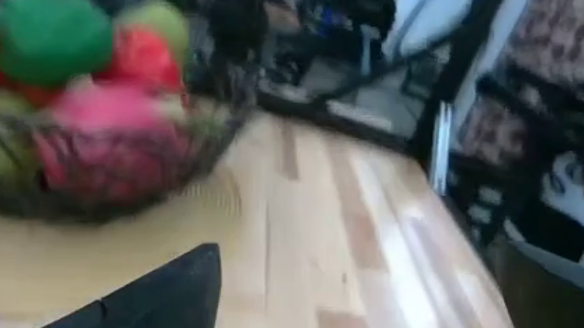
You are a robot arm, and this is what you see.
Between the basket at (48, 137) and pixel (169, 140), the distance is 8 centimeters.
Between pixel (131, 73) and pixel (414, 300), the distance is 33 centimeters.
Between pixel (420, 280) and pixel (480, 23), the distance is 46 centimeters.
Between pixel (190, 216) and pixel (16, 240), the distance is 14 centimeters.
